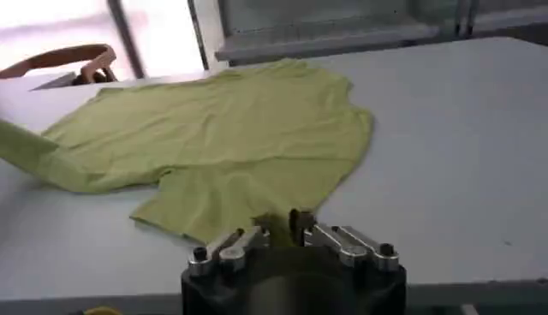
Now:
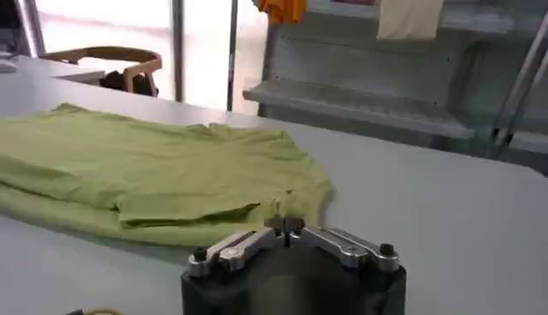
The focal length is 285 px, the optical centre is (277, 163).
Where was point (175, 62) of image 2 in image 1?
[125, 47]
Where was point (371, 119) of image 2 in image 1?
[343, 43]
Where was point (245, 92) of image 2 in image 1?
[216, 54]
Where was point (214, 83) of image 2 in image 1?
[174, 57]
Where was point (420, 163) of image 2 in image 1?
[411, 59]
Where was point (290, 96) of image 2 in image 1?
[261, 44]
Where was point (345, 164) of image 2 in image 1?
[352, 77]
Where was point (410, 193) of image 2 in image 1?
[415, 81]
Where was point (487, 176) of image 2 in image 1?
[469, 53]
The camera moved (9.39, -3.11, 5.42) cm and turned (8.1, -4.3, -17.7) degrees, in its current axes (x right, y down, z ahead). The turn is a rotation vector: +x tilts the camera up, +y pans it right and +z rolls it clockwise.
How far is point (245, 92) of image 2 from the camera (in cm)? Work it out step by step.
Match in image 1: (216, 54)
Lens distortion: small
With the camera's turn undone = (216, 54) rotated by (-8.1, 4.3, 17.7) degrees = (268, 89)
Shift in x = 268 - 245 = 23 px
Pixels from centre = 268 - 277 = -9 px
Depth = (focal length * move right - pixels from centre * move ahead) / shift = (285 * 9.39 - (-9) * 5.42) / 23 = (2676.15 - (-48.78)) / 23 = 2724.93 / 23 = 118.5 cm
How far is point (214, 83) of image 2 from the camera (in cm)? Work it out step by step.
Match in image 1: (174, 57)
Lens distortion: small
With the camera's turn undone = (174, 57) rotated by (-8.1, 4.3, 17.7) degrees = (230, 81)
Shift in x = 230 - 214 = 16 px
Pixels from centre = 230 - 277 = -47 px
Depth = (focal length * move right - pixels from centre * move ahead) / shift = (285 * 9.39 - (-47) * 5.42) / 16 = (2676.15 - (-254.74)) / 16 = 2930.89 / 16 = 183.2 cm
